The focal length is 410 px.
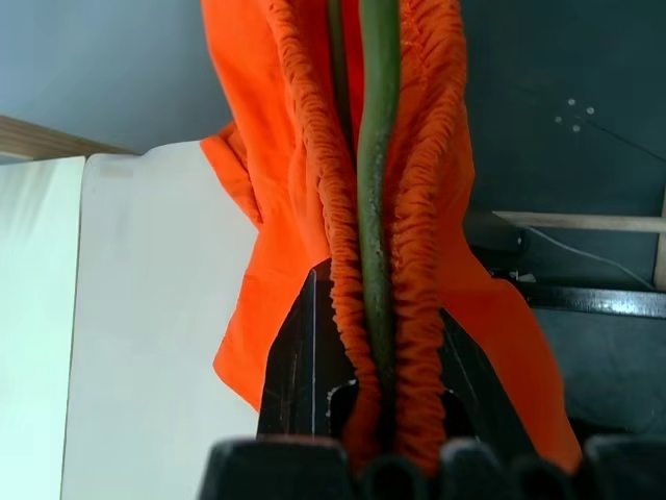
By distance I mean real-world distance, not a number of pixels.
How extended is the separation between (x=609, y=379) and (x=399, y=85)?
995 mm

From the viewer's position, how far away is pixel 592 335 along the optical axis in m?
0.85

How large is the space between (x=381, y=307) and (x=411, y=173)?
2.2 cm

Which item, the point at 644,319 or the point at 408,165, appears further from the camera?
the point at 644,319

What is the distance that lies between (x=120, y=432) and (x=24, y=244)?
0.32 m

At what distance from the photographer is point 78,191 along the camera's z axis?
498 millimetres

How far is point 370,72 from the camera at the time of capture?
6.3 centimetres

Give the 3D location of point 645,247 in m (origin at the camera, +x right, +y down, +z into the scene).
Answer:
(0.633, -0.003, 0.818)

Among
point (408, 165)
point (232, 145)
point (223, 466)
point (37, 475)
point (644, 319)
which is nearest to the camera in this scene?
point (223, 466)

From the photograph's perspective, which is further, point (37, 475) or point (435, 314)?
point (37, 475)

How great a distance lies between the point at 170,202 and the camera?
0.41 m

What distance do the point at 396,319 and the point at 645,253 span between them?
3.204ft

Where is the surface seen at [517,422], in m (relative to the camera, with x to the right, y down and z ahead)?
(0.028, 0.027, 0.062)

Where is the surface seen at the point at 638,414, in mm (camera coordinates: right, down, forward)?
(608, 328, 803)

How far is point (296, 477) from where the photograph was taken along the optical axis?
4.5 cm

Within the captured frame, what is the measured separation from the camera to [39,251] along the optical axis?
528 millimetres

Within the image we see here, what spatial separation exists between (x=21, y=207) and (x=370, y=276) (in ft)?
2.22

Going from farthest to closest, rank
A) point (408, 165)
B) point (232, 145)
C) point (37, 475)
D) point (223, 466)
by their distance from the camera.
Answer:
point (37, 475) → point (232, 145) → point (408, 165) → point (223, 466)

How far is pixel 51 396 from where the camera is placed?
1.575 feet

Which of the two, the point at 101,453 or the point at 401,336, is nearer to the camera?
the point at 401,336

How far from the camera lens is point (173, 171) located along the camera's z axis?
0.41 meters

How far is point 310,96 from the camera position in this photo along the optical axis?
73 mm

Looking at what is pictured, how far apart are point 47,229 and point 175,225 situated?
25.2 cm
